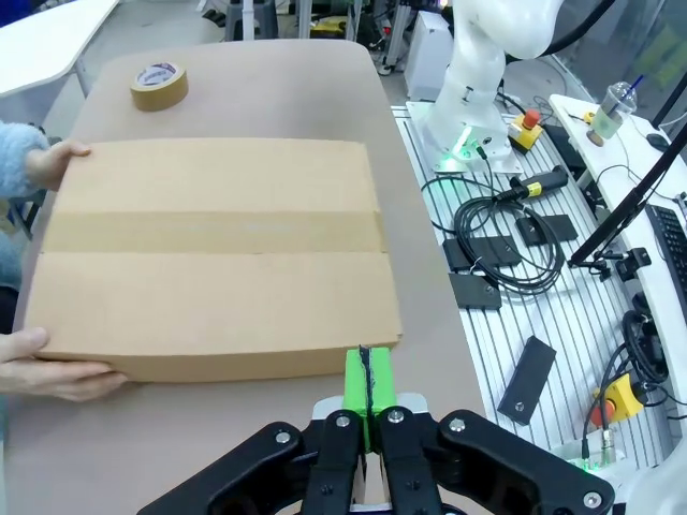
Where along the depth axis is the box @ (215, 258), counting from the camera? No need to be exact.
0.35 m.
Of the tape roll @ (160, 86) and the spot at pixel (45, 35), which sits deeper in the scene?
The spot at pixel (45, 35).
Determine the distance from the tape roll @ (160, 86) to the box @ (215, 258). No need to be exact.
0.42 m.
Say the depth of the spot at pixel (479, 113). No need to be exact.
0.74 m.
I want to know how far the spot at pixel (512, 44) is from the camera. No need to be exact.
0.53 m.
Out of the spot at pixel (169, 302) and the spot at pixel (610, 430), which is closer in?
The spot at pixel (169, 302).
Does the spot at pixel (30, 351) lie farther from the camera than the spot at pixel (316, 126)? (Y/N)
N.
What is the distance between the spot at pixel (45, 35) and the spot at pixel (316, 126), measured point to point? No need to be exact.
0.99 m.
